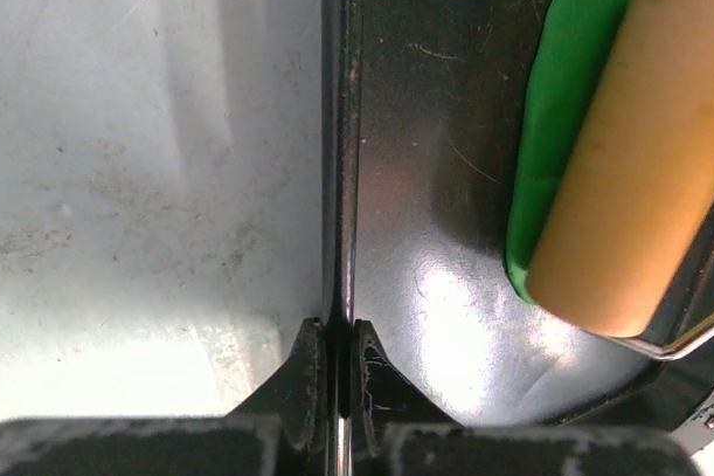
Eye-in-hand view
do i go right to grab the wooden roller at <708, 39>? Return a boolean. True
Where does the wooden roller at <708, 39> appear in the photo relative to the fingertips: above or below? Above
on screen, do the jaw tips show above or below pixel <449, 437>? Above
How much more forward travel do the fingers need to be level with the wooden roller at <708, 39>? 0.04 m
